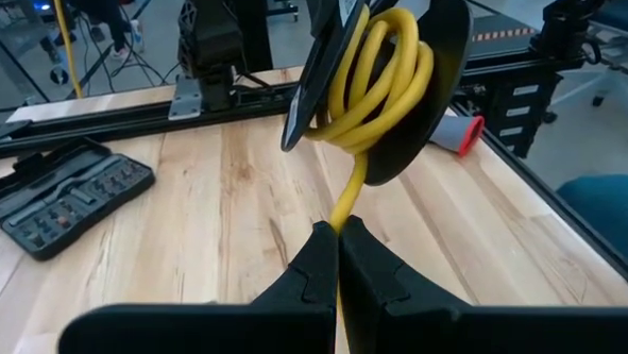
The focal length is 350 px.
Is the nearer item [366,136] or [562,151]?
[366,136]

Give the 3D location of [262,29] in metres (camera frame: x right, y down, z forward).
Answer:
(-0.135, -0.388, 0.897)

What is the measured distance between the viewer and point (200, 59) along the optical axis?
47.9cm

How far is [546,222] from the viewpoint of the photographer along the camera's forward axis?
36.5cm

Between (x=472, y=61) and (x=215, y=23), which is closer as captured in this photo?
(x=215, y=23)

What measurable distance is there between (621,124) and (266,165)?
1994 millimetres

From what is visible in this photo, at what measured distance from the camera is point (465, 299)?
0.999 feet

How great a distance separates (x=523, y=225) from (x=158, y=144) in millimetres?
503

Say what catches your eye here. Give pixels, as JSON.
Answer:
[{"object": "thin yellow cord", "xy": [367, 79]}]

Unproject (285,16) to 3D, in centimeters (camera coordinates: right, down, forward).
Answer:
(-28.8, -159.5, 340.0)

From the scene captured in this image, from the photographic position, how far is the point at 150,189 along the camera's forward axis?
0.448 metres

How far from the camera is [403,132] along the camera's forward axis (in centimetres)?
11.6

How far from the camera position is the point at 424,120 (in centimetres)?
10.9

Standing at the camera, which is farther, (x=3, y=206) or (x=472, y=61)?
(x=472, y=61)

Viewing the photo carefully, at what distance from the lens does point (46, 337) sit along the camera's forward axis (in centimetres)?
29.9

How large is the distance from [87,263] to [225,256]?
0.151 meters

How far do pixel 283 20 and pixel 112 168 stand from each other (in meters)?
3.231

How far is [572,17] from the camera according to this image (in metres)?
0.570
